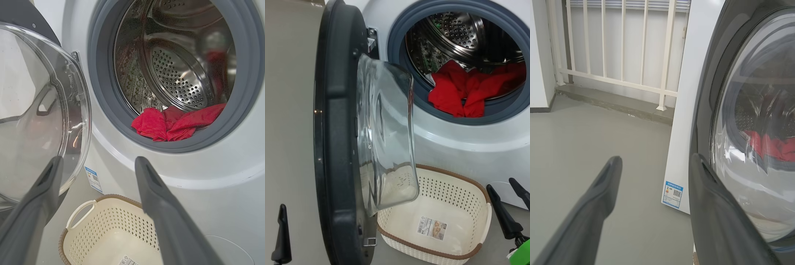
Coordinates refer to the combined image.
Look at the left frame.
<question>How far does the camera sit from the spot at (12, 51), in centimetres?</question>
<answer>approx. 21.0cm</answer>
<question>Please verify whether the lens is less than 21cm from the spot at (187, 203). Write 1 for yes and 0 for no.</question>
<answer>0</answer>
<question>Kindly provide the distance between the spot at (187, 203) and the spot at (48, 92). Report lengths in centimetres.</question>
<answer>approx. 35.0cm</answer>
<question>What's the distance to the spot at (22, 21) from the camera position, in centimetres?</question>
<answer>approx. 26.7cm</answer>
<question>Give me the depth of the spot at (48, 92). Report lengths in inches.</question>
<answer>approx. 10.3in</answer>
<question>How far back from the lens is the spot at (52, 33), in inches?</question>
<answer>approx. 13.4in</answer>
